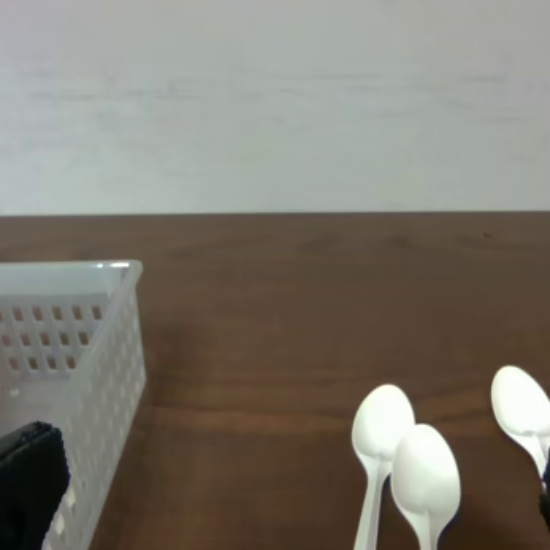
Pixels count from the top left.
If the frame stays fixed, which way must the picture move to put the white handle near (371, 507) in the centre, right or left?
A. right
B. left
B
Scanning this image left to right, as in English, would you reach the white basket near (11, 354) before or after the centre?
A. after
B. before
B
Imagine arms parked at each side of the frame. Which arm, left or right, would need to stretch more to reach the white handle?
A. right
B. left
B
